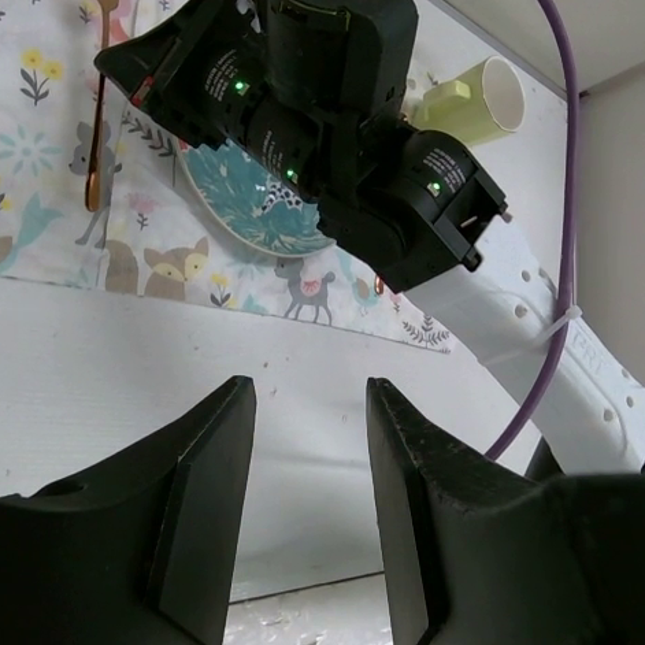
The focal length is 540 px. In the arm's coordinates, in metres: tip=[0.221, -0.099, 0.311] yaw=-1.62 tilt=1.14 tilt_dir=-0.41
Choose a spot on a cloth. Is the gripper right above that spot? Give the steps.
Cloth: at (3, 136)
Going straight down, the gripper lands at: (64, 394)
Error right in the picture ≈ -0.052 m
Error up in the picture ≈ 0.181 m
Picture right, in the arm's axes = (cos(yaw), sin(yaw)) = (cos(-1.62), sin(-1.62)) = (-0.049, -0.999)
Picture up, in the arm's axes = (-sin(yaw), cos(yaw)) = (0.999, -0.049)
Move = error right × picture right + error up × picture up = -0.052 × (-0.049, -0.999) + 0.181 × (0.999, -0.049) = (0.183, 0.043) m
New position = tip + move = (0.221, -0.099) + (0.183, 0.043) = (0.404, -0.056) m
Length of the move = √(0.183² + 0.043²) = 0.188 m
Lined up (within 0.02 m)? 0.188 ≥ 0.02, so no
